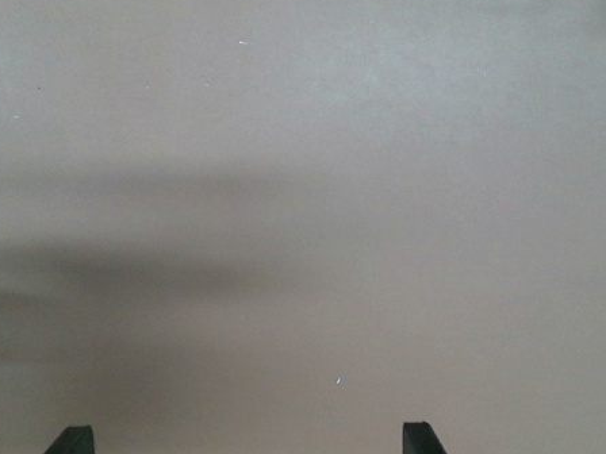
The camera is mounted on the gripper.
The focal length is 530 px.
Input: Checking: how far is the spot at (x=57, y=204) from my camera right now, in centimetres? Leave out the unit.
Output: 54.7
Input: From this vantage point, how far off is the spot at (x=141, y=66), in centimetres? Leave out the unit.
Output: 51.6
Input: I need the actual distance from the spot at (x=449, y=243) to the spot at (x=441, y=212), not the on-screen one. (in centimetres) Leave out the unit.
Output: 3.5
Input: Next, the distance between the spot at (x=137, y=181) and the spot at (x=141, y=66). (in centimetres) Leave out the unit.
Output: 11.5
